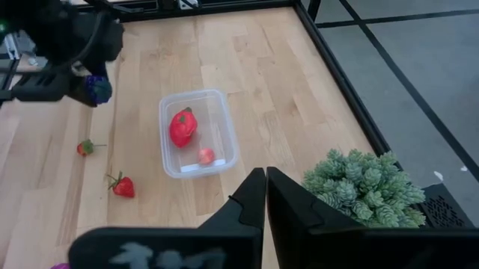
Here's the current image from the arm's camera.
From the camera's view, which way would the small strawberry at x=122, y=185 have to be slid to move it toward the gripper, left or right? right
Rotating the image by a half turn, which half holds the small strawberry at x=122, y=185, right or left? right
